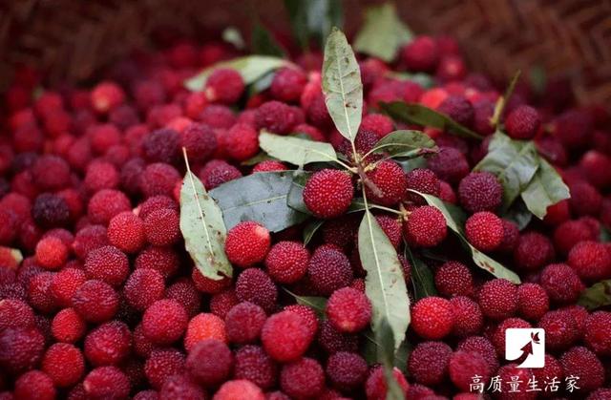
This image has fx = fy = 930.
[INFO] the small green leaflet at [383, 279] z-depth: 16.0 inches
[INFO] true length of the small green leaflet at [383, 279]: 2.4 inches
